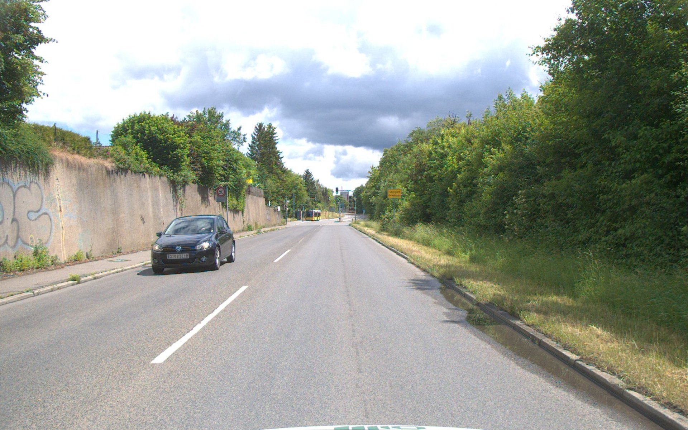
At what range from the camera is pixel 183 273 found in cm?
1502

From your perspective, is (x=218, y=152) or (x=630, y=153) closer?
(x=630, y=153)

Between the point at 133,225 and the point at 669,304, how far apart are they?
21.1 m

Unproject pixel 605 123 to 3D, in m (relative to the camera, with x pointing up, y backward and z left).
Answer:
(2.00, -13.78, -6.08)

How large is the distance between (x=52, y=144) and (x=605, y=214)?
56.8 feet

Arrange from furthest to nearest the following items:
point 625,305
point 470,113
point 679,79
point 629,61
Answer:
point 470,113 > point 629,61 > point 679,79 > point 625,305

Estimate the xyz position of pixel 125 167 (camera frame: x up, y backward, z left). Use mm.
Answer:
(1699, -23447, 9094)

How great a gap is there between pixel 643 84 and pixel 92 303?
443 inches

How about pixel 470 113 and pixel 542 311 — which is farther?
pixel 470 113

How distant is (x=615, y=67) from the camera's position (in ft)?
40.9

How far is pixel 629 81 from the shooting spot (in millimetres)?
13381

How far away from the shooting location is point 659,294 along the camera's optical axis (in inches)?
323

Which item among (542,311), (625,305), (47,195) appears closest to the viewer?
(542,311)

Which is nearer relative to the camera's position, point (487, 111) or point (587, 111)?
point (587, 111)

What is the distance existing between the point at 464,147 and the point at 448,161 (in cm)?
131

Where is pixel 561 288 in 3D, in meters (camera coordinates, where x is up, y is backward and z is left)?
(-1.46, -11.50, -4.21)

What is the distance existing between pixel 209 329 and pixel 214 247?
9.04 meters

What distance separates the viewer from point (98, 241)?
67.1ft

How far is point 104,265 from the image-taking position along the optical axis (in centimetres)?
1802

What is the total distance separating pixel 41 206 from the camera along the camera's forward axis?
54.6 ft

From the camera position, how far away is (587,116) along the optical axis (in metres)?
15.0

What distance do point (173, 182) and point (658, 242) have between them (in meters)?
24.8

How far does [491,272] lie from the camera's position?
571 inches
